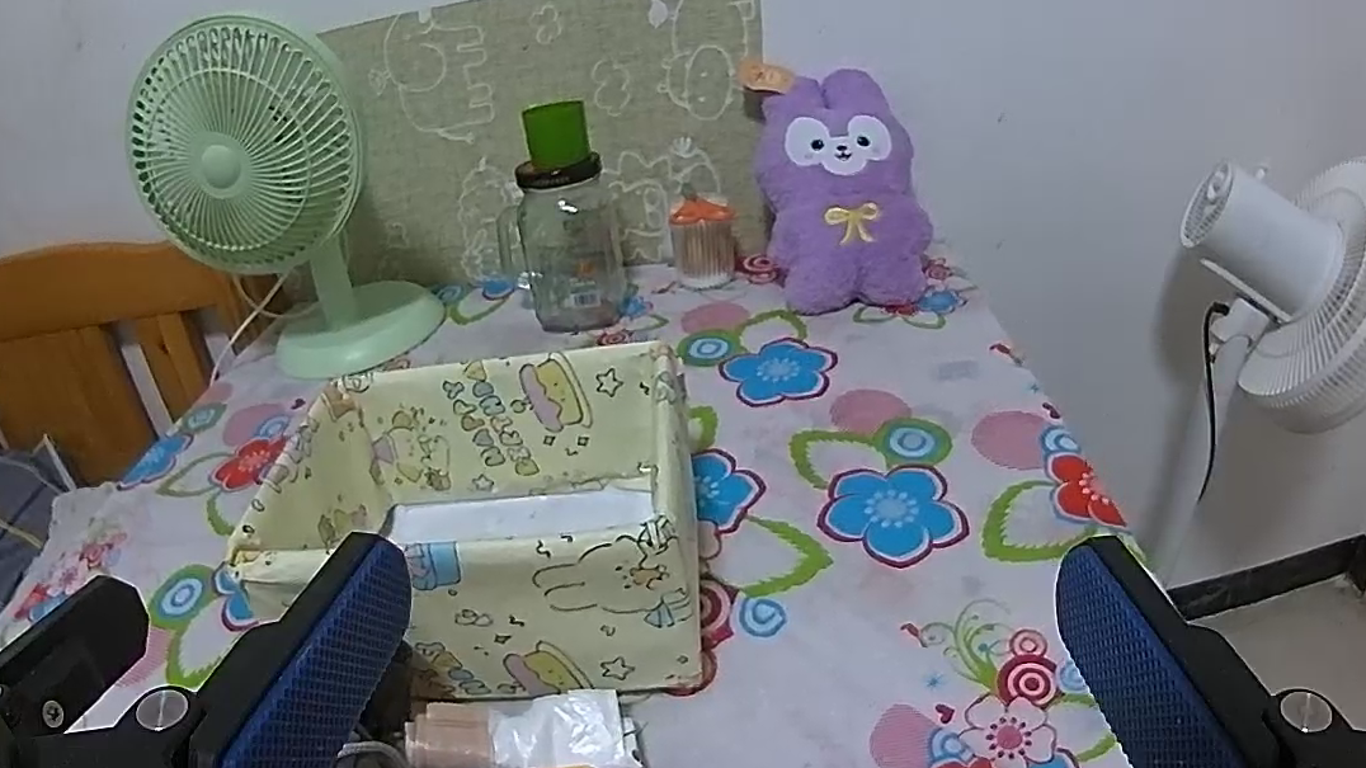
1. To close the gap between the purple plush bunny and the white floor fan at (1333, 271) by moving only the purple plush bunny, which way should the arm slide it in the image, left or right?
right
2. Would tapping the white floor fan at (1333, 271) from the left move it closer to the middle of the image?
no
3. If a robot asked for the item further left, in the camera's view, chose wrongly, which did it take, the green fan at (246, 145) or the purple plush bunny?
the purple plush bunny
